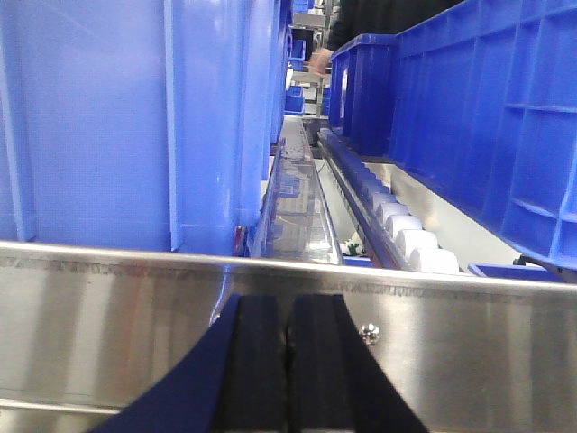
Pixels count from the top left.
[request] Do you think the surface at (541, 171) or the blue bin @ (116, 117) is closer to the camera? Answer "null" if you can't see it.
[reply] the blue bin @ (116, 117)
[request] Range to the rail @ (107, 315)? Answer "null" if you can't see it.
[reply] 0.175 m
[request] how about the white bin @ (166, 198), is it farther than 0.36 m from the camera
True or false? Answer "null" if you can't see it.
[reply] null
